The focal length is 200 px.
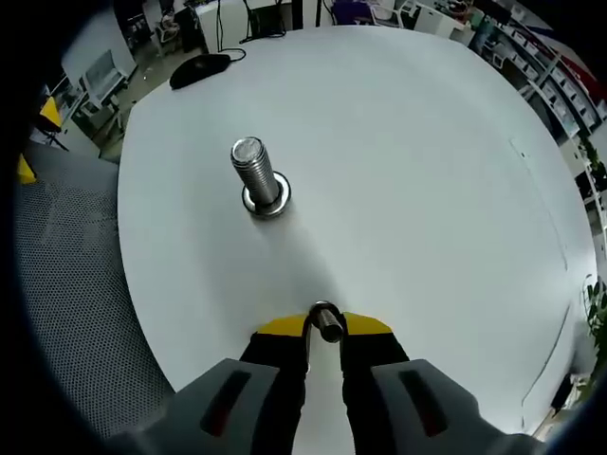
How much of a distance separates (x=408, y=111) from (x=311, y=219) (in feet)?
0.585

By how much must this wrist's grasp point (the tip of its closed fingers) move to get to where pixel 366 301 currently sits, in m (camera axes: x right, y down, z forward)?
(0.024, -0.002, 0.006)

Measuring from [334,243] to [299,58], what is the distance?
0.284m

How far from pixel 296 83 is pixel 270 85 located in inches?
1.27

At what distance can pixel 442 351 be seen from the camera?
0.392ft

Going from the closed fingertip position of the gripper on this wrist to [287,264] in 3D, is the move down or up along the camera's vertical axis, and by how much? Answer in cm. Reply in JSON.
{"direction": "up", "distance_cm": 2.8}

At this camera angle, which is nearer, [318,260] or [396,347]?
[396,347]

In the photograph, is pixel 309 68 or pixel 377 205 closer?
pixel 377 205

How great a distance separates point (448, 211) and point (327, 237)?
0.115 metres

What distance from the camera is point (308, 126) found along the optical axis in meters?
0.178

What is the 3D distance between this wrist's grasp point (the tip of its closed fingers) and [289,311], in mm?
31

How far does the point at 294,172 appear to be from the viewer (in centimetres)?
16.2

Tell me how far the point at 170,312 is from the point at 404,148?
0.862ft

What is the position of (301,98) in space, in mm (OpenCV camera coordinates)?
(-18, -145, 192)

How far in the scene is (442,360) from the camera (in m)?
0.117

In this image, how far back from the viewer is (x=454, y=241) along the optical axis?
5.80 inches

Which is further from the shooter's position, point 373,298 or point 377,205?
point 377,205

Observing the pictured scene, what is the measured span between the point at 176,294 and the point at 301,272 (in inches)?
4.25

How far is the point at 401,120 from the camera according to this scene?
0.610 feet

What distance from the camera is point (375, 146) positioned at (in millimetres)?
172

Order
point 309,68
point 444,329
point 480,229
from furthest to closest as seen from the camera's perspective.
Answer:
point 309,68 → point 480,229 → point 444,329

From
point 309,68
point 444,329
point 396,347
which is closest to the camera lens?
point 396,347

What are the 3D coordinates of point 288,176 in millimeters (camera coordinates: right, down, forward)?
(-23, -41, 161)

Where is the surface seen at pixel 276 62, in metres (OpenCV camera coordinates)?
(-0.061, -0.248, 0.222)

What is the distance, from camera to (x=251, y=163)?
9.2cm

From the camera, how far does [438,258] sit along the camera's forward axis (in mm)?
143

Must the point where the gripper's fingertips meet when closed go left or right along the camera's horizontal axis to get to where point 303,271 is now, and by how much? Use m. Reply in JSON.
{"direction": "left", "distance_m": 0.020}
